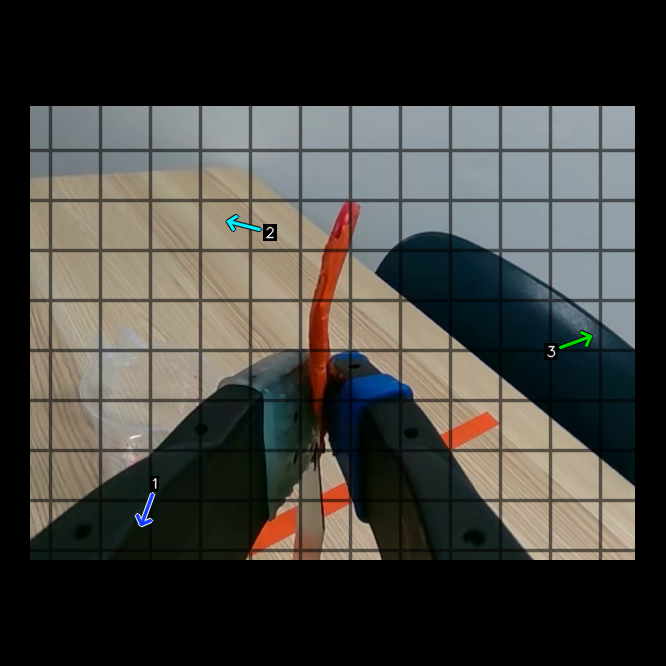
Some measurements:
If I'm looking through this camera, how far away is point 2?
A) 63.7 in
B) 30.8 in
B
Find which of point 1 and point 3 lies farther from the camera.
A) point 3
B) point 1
A
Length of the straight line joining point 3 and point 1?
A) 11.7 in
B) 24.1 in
B
